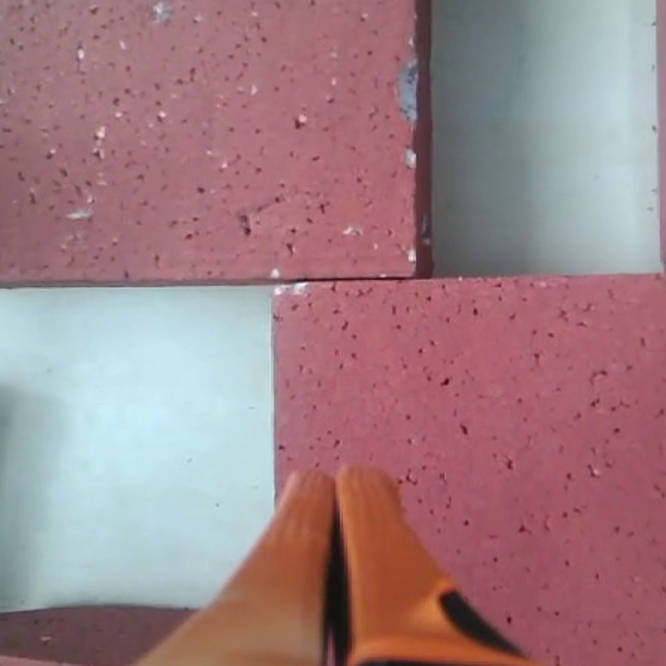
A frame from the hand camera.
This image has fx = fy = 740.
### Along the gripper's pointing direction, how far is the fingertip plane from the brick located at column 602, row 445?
6.9 centimeters

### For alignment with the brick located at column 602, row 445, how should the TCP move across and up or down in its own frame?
right: 6.9 centimeters, down: 2.5 centimeters

